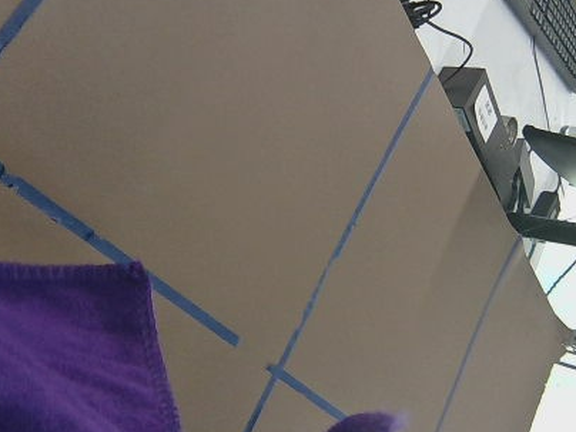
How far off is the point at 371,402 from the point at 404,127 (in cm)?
33.8

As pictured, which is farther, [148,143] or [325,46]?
[325,46]

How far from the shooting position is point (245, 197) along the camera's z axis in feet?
1.94

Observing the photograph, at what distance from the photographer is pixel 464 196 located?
91.3 centimetres

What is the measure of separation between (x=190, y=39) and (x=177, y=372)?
27.6cm

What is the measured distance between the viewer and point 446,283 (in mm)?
919

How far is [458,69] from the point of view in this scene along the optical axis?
974 mm

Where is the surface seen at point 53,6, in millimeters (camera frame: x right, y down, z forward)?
(-151, -135, 428)

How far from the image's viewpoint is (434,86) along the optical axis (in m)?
0.80

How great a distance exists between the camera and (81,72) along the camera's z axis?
452mm

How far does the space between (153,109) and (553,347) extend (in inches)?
43.15

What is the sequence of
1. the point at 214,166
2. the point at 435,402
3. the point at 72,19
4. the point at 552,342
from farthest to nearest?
the point at 552,342 > the point at 435,402 > the point at 214,166 > the point at 72,19

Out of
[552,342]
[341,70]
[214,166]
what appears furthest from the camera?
[552,342]

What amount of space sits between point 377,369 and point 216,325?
0.29 metres

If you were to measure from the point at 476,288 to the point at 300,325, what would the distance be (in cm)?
41.4

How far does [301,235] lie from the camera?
0.66 metres

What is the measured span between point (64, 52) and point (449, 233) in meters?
0.60

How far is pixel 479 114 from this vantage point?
981mm

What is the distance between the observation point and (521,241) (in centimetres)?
109.5

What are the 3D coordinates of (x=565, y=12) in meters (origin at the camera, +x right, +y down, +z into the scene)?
(0.549, -0.404, 1.289)

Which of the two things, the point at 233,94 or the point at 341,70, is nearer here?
the point at 233,94

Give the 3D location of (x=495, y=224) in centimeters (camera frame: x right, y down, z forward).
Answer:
(31.7, 1.3, 100.7)
